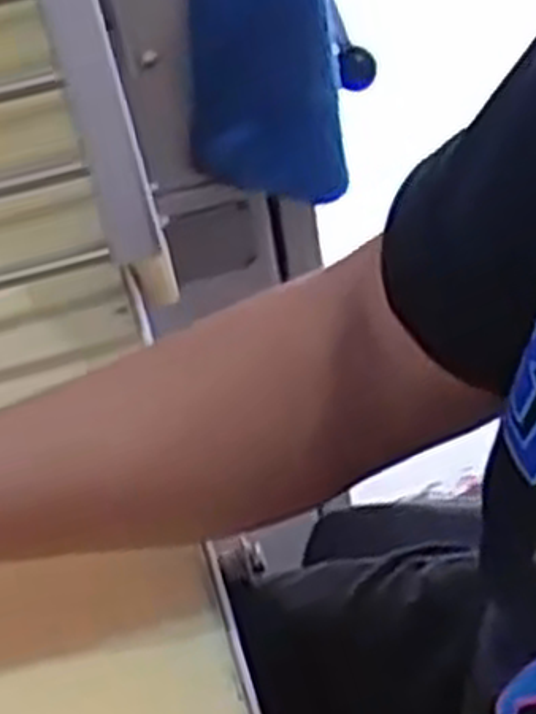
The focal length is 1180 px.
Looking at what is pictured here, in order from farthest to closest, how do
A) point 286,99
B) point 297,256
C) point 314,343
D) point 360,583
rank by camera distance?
point 297,256 > point 286,99 > point 360,583 > point 314,343

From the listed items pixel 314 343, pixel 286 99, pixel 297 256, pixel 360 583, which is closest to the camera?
pixel 314 343

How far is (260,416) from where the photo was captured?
46.9 centimetres

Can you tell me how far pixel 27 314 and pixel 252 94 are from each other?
27.1 centimetres

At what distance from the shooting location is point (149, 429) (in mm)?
469

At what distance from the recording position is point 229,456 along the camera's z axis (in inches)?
18.59

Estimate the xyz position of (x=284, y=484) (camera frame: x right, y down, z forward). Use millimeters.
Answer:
(7, 52, 476)

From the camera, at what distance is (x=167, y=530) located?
1.564ft

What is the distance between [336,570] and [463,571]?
0.073 m

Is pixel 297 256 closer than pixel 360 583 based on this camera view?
No

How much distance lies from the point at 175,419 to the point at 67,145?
26.9cm

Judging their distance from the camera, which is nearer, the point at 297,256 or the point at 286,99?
the point at 286,99

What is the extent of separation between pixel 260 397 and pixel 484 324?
10.0 cm

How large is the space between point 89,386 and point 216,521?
7.5cm

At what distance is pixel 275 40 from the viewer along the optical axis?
2.577ft

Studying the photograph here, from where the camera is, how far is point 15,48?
695 millimetres

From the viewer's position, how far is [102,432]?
0.467m

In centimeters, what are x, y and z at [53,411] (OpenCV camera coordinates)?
(-8.6, 2.2, 47.3)

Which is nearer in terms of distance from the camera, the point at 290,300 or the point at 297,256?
the point at 290,300

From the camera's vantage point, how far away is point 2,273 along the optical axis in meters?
0.629

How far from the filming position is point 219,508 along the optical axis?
18.77 inches

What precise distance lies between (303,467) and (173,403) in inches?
2.29

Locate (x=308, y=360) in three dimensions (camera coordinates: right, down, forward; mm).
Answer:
(16, 2, 463)
